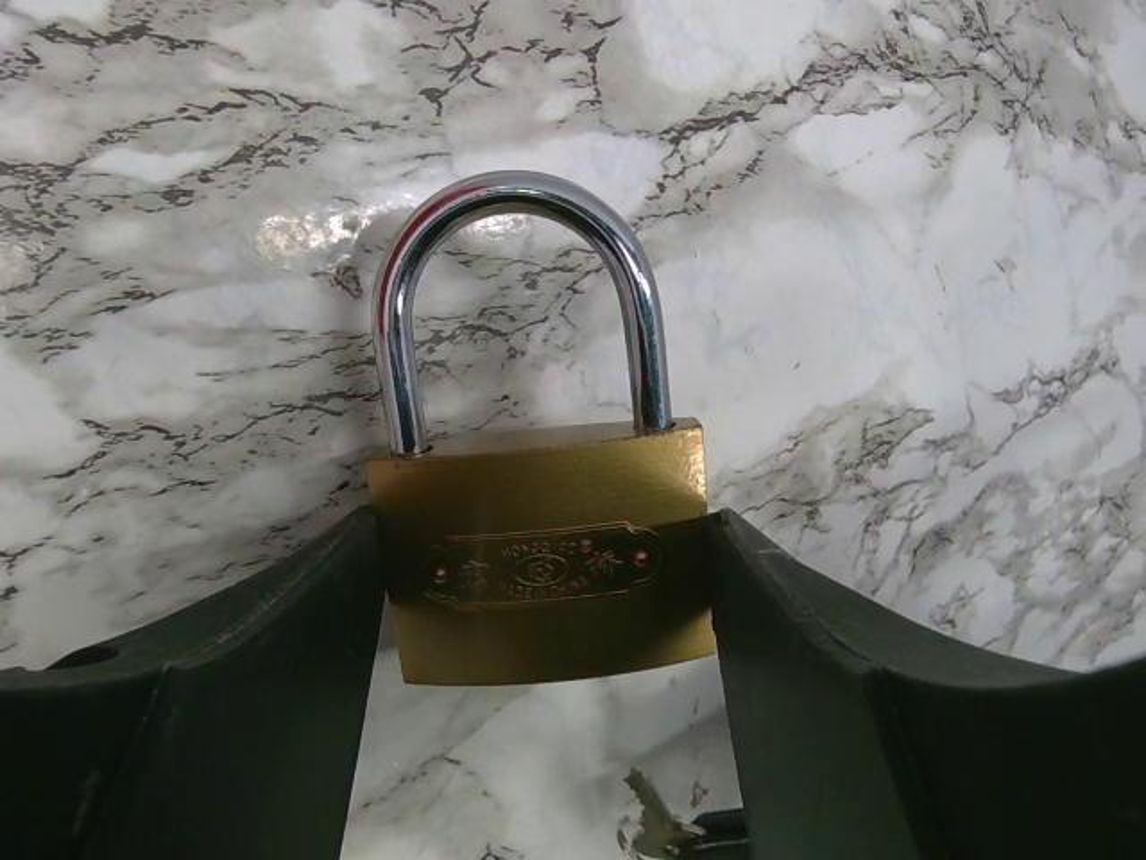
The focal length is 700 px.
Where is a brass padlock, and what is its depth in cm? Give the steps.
Position in the image: (547, 545)
Edges: (518, 173), (548, 679)
Apparent size = sqrt((548 - 518)^2 + (679 - 173)^2) = 507 px
Physical size ≈ 9.8 cm
Distance from the camera = focal length * physical size / apparent size = 700 * 9.8 / 507 = 13.5 cm
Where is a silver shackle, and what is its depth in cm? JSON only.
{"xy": [507, 192], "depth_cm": 12.5}
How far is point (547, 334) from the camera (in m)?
0.168
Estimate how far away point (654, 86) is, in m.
0.173
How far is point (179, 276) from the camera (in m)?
0.128
